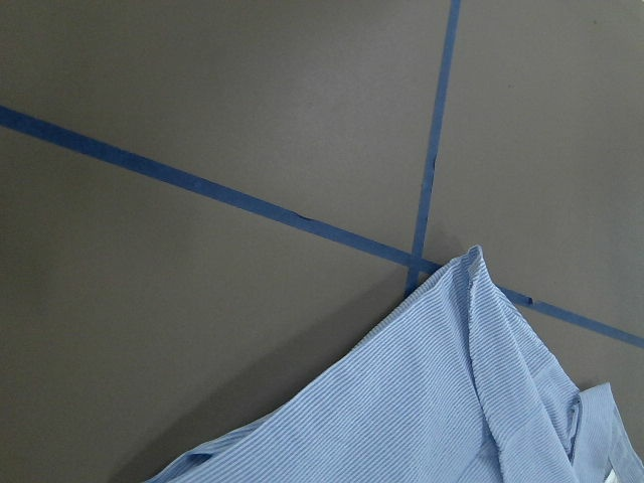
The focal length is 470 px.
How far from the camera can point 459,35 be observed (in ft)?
1.284

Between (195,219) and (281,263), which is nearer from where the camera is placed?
(195,219)

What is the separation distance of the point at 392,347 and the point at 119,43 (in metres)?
0.246

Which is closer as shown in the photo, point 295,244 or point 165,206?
point 165,206

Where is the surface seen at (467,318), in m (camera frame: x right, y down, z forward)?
(0.104, 0.053, 0.337)

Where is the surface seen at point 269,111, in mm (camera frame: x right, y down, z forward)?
(-34, -85, 298)

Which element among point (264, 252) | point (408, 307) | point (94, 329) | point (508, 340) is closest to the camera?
point (94, 329)

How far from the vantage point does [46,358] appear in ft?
0.765

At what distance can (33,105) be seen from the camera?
0.795 feet

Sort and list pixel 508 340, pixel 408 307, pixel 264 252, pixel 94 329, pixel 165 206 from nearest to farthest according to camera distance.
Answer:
pixel 94 329
pixel 165 206
pixel 264 252
pixel 408 307
pixel 508 340

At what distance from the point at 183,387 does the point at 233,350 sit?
0.034m

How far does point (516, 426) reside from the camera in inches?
13.88

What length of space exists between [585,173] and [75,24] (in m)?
0.441

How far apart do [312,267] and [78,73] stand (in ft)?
0.569

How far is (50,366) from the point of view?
23.4cm

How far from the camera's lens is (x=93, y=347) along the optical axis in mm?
243

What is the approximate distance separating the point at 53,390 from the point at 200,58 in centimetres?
20.3

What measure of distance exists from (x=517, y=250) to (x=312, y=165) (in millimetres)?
198

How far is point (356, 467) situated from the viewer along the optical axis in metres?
0.285

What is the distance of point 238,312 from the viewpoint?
27.9cm

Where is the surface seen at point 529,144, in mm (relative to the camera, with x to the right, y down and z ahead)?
(185, -89, 418)

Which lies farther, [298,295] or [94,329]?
[298,295]

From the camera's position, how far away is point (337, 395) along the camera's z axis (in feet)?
0.915
